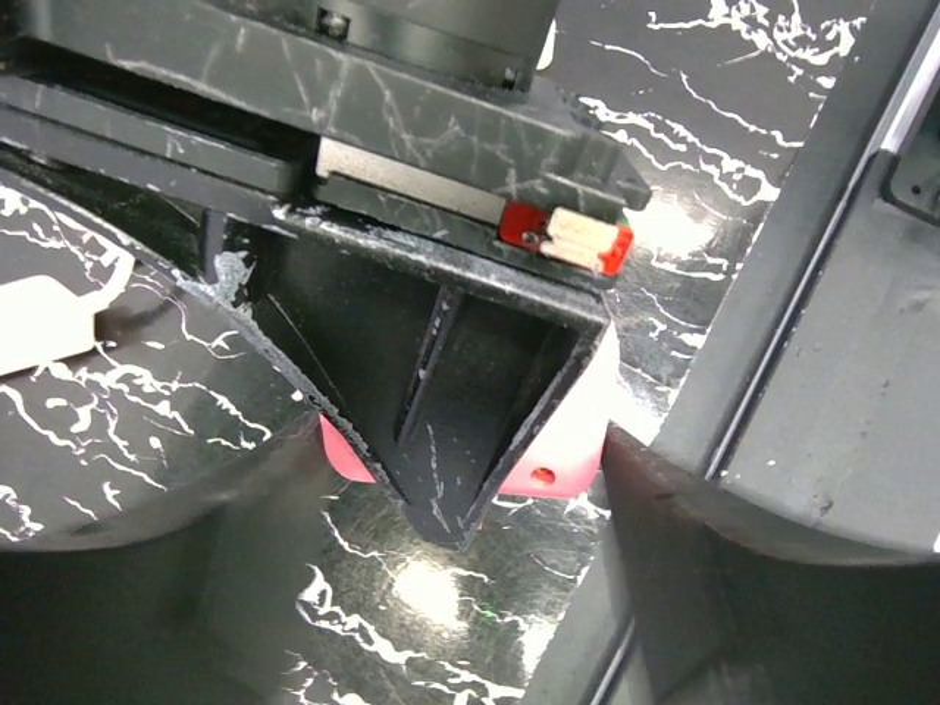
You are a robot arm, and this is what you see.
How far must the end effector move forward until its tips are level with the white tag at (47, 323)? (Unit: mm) 139
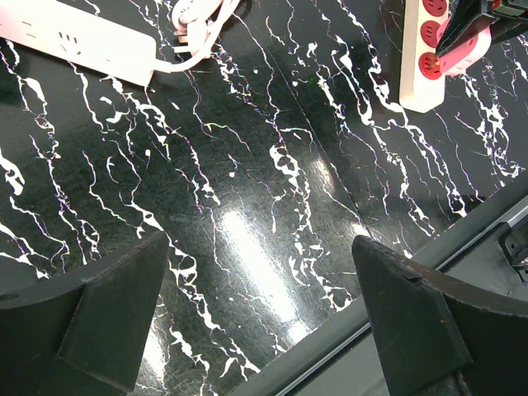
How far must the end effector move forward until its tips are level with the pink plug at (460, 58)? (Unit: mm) 268
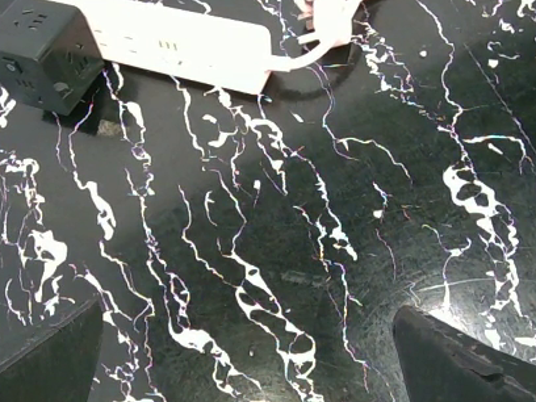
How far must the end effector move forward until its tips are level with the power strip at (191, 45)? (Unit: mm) 277
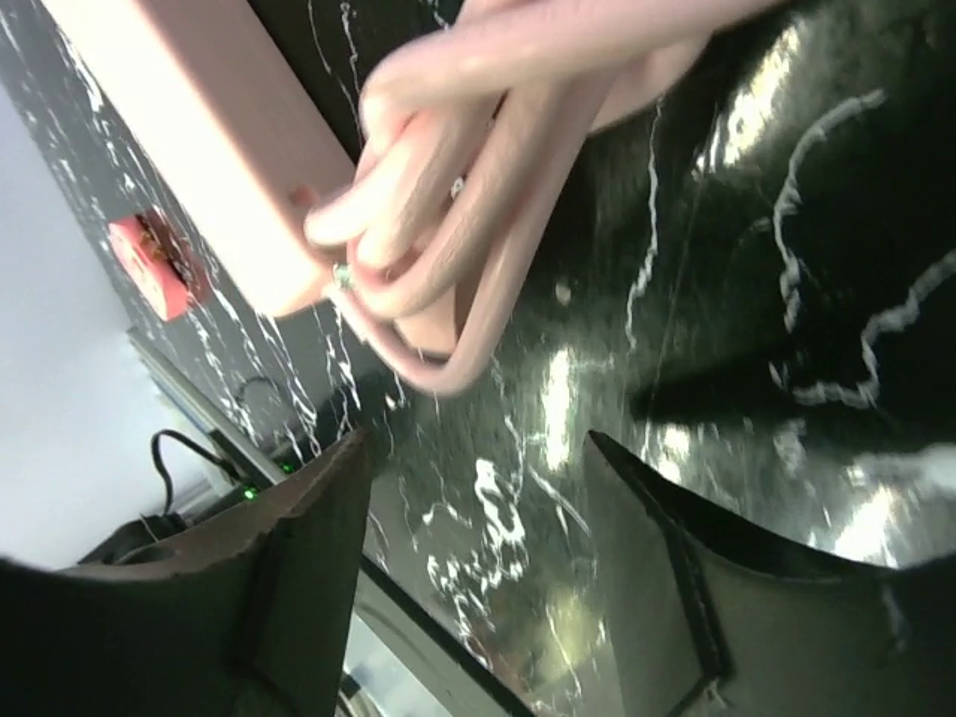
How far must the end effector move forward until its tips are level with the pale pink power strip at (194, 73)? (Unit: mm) 65
